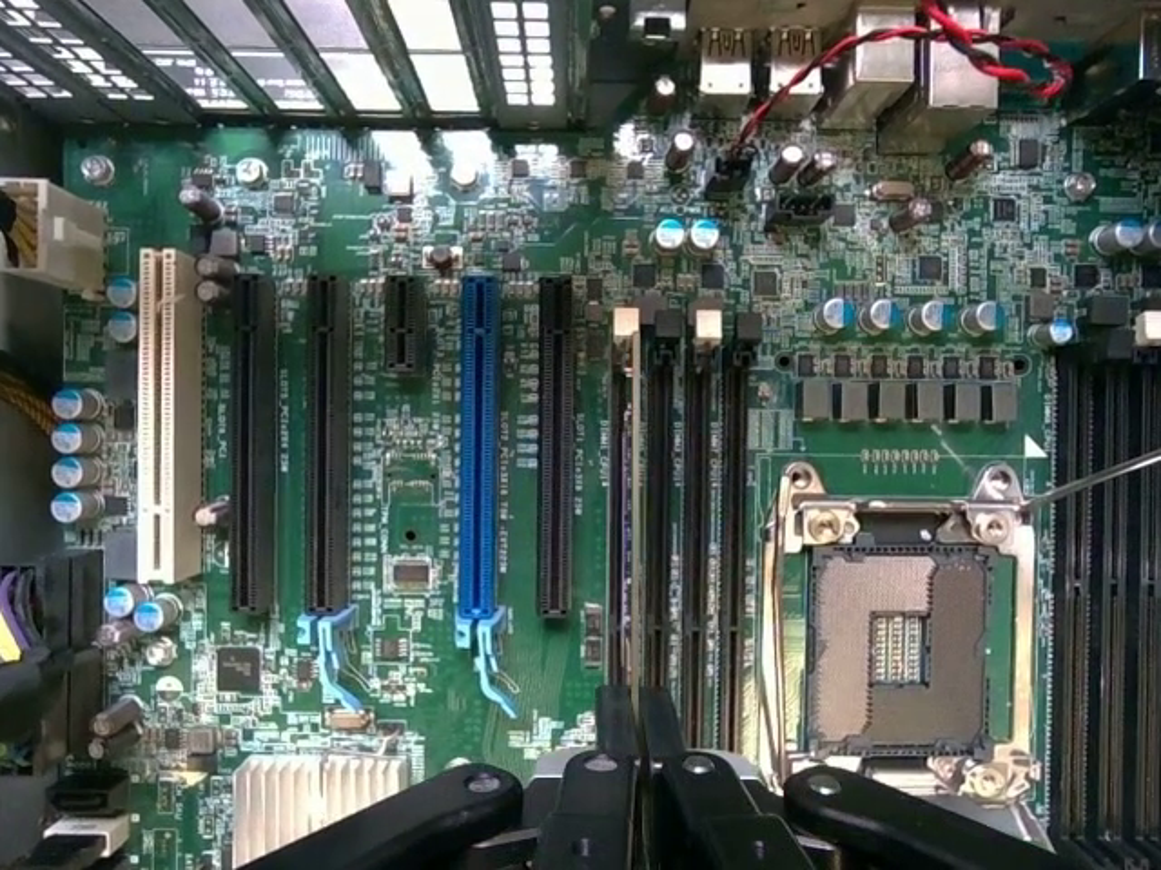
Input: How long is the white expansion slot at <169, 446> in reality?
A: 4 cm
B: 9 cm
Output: B
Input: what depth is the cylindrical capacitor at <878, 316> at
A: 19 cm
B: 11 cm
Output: A
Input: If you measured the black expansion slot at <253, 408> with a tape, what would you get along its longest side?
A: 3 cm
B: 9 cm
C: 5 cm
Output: B
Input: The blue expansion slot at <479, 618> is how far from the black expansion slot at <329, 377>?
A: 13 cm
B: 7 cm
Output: B
